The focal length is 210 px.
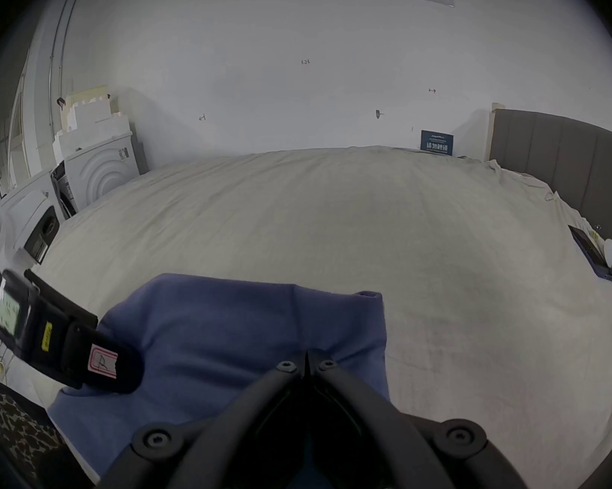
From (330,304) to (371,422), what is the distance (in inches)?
3.62

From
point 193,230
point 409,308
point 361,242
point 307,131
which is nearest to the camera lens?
point 409,308

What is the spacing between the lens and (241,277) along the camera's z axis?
20.9cm

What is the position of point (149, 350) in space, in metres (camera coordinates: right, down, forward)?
(-0.130, 0.084, 0.129)

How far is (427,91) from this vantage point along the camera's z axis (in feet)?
2.479

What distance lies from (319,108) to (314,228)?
36.79 inches

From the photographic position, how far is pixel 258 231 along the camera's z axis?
280mm

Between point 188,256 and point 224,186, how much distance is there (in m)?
0.283

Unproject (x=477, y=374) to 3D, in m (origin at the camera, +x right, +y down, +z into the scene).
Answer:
(0.124, 0.092, 0.100)

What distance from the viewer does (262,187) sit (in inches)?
17.04

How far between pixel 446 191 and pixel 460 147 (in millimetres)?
801

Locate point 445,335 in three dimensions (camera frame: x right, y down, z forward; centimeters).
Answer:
(11.0, 7.0, 13.4)

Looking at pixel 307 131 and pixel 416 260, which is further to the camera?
pixel 307 131

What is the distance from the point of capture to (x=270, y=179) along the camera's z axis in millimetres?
481

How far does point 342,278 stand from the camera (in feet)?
0.650

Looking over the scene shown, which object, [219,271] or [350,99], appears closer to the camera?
[219,271]

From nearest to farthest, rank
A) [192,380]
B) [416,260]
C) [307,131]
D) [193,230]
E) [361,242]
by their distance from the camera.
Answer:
[192,380], [416,260], [361,242], [193,230], [307,131]

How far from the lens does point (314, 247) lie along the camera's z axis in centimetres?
24.3

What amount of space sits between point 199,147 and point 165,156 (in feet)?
1.130

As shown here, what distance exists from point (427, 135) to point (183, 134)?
143.0 cm

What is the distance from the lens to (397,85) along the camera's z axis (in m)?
0.784

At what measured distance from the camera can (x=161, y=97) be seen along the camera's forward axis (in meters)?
1.000

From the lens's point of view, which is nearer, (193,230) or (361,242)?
(361,242)
